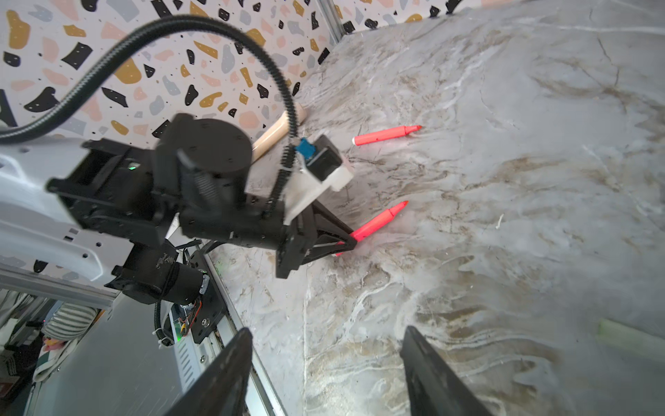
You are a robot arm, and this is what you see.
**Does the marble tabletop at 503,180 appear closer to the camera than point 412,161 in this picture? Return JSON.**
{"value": true}

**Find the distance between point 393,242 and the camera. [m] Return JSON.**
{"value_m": 0.308}

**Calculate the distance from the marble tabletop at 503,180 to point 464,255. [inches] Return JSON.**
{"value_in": 3.9}

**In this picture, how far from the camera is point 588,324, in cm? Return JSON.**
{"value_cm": 18.8}

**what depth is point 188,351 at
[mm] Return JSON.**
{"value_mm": 393}

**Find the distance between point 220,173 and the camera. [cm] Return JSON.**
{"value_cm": 17.9}

